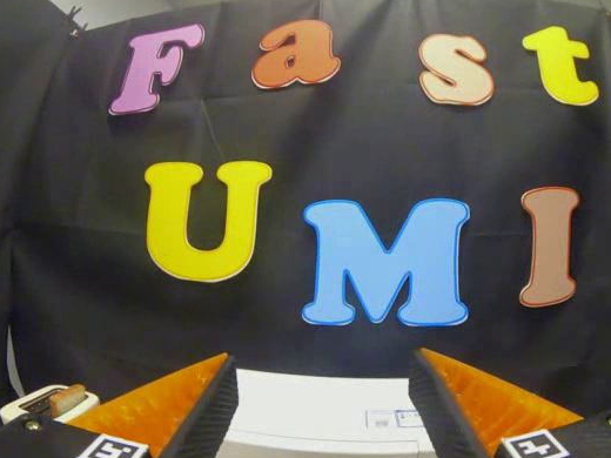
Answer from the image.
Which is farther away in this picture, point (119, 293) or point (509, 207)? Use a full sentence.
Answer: Ranking point (119, 293) and point (509, 207) by depth, the farther comes out as point (119, 293).
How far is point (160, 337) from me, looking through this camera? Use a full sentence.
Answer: The distance from the camera to point (160, 337) comes out to 81 centimetres.
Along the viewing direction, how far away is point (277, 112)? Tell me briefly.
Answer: The camera sees point (277, 112) at a depth of 85 centimetres.
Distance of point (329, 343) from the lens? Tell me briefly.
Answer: Point (329, 343) has a depth from the camera of 76 centimetres.
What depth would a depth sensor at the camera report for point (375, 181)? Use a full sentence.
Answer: From where the picture was taken, point (375, 181) is about 78 centimetres away.
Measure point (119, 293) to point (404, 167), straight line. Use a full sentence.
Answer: Point (404, 167) lies at a distance from point (119, 293) of about 73 centimetres.
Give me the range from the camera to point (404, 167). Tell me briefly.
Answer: The range from the camera to point (404, 167) is 77 centimetres.
